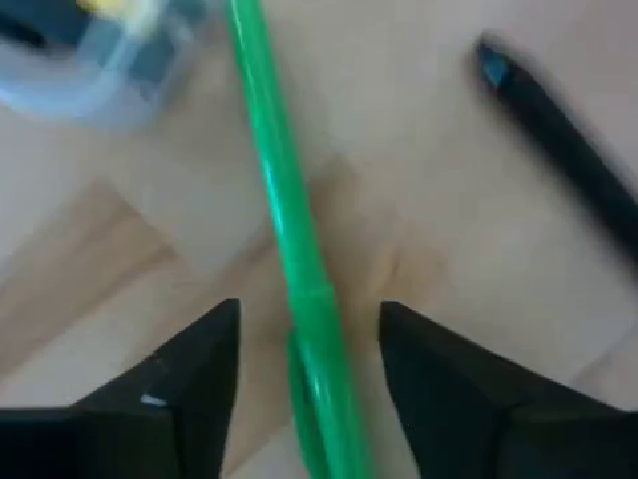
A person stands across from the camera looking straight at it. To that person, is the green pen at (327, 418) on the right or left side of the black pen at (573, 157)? right
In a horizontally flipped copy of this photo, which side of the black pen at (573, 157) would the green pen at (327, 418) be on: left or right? right
